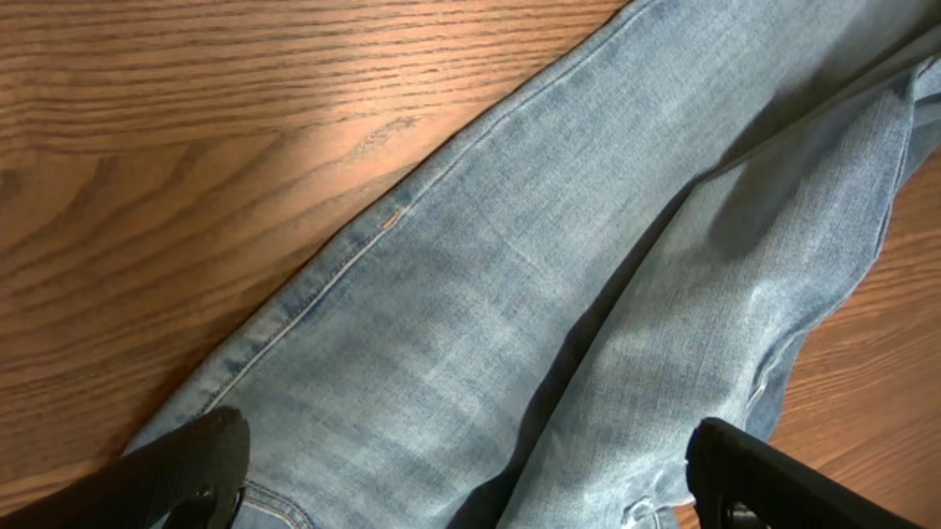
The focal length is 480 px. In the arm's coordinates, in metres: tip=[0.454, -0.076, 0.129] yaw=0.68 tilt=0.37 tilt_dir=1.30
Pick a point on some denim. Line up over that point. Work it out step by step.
Denim: at (569, 299)
Where the gripper would land: (382, 271)
Gap right in the picture ≈ 0.098 m
Gap up in the picture ≈ -0.022 m
Picture right, in the arm's axes = (cos(yaw), sin(yaw)) = (cos(0.68), sin(0.68)) = (0.778, 0.629)
Picture up, in the arm's axes = (-sin(yaw), cos(yaw)) = (-0.629, 0.778)
Move = gap right * picture right + gap up * picture up = 0.098 * (0.778, 0.629) + (-0.022) * (-0.629, 0.778) = (0.090, 0.045) m
Goal = tip + move = (0.454, -0.076) + (0.090, 0.045) = (0.544, -0.031) m
Length of the move = sqrt(0.090^2 + 0.045^2) = 0.101 m
Already lined up (within 0.02 m)? 0.101 >= 0.02, so no
